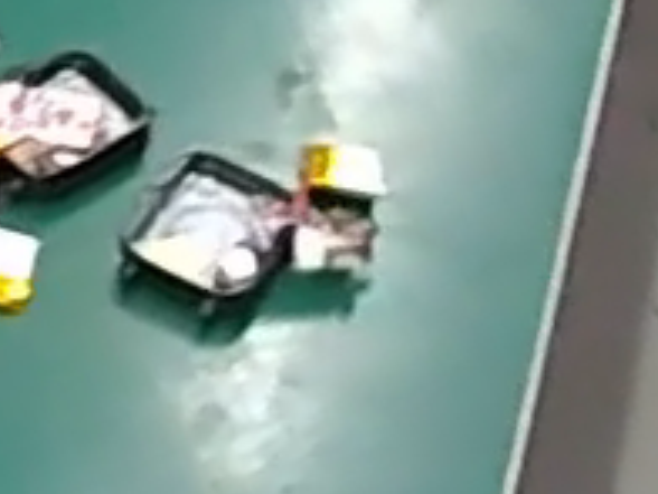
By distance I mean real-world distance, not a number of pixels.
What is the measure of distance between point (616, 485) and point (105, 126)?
34.97 inches

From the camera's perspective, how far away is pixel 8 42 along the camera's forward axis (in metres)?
0.54

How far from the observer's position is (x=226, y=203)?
0.50 m

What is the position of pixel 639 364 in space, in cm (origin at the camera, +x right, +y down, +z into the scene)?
(22.0, 8.3, 139.3)

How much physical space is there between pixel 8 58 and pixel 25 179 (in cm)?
4.6

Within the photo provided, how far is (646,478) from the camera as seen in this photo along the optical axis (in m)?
1.36

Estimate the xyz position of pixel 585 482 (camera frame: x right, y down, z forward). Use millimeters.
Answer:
(167, 153, 1277)

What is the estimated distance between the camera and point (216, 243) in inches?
19.41

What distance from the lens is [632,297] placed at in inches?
55.68

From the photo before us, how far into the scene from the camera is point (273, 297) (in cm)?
50.7

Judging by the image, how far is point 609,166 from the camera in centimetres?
145.5

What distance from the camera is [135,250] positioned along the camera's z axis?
0.49m

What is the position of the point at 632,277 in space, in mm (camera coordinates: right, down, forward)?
(220, 22, 1425)

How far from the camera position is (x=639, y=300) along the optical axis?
142.3 centimetres
